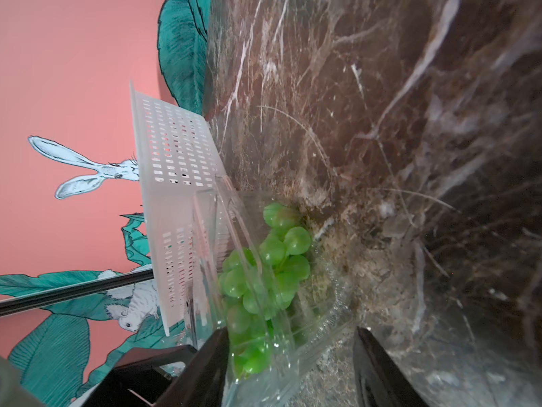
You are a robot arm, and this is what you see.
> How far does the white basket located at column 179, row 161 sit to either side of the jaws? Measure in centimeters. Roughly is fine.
Left 14 cm.
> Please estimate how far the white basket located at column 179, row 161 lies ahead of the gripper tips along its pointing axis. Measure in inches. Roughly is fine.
8 in.
